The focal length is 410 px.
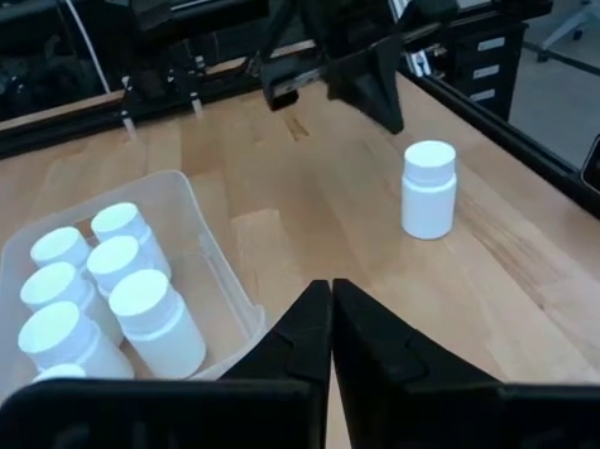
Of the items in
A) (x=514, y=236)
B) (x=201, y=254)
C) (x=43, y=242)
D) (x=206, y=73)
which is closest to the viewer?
(x=43, y=242)

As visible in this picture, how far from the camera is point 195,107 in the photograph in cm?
61.5

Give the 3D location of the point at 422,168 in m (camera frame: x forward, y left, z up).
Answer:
(0.298, -0.088, 0.040)

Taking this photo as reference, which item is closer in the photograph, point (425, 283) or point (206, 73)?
point (425, 283)

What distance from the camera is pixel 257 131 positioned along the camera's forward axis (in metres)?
0.54

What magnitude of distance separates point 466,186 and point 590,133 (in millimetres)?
1888

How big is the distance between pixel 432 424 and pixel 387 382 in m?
0.01

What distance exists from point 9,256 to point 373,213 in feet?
0.95

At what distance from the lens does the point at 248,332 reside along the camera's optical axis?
29.1 cm

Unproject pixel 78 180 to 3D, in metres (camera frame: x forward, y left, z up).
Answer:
(0.511, 0.284, 0.056)

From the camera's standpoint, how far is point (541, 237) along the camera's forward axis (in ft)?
1.05

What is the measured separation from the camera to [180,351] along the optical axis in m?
0.25

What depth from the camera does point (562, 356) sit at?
9.67 inches

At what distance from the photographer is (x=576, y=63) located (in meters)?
2.36

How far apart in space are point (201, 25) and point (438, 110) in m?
0.62

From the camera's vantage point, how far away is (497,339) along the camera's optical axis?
26.0 cm

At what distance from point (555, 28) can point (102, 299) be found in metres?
3.18

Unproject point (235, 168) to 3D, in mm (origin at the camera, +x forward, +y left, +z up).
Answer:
(474, 75, 65)

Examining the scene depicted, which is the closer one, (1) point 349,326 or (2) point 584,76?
(1) point 349,326

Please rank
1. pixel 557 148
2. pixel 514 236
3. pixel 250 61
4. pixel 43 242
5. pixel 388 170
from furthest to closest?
pixel 557 148
pixel 250 61
pixel 388 170
pixel 514 236
pixel 43 242

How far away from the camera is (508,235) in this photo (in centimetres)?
32.8

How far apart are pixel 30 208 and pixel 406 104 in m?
0.48

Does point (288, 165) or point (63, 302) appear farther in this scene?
point (288, 165)
